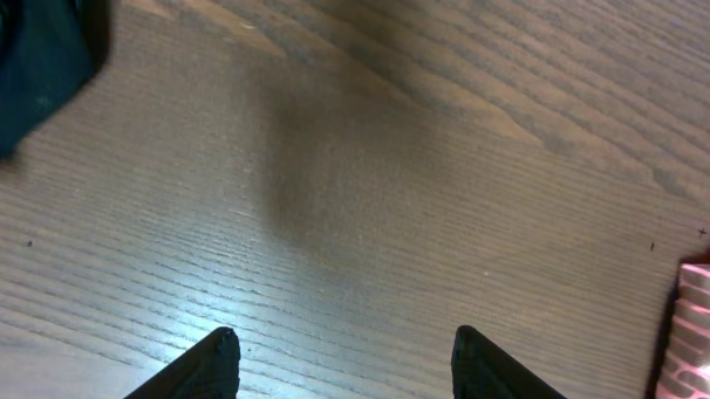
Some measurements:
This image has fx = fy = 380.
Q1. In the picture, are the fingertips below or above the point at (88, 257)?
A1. The fingertips appear below the point at (88, 257) in the picture.

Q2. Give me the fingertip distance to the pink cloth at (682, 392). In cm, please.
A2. Right now, the pink cloth at (682, 392) is 27.1 cm from the gripper tips.

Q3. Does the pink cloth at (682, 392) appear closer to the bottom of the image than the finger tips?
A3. Yes.

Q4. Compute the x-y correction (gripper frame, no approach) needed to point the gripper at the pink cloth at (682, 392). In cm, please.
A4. In the gripper frame, pointing the fingers straight at the pink cloth at (682, 392) calls for a shift of 21.7 cm to the right and 13.5 cm down.

